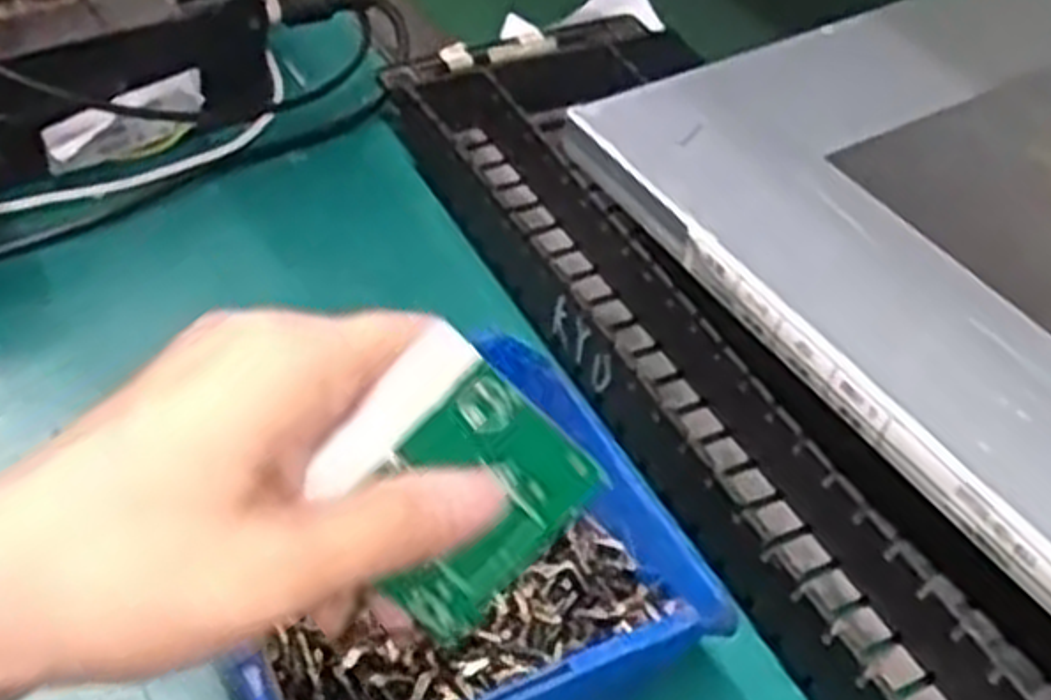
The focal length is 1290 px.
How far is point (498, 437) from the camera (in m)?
0.274
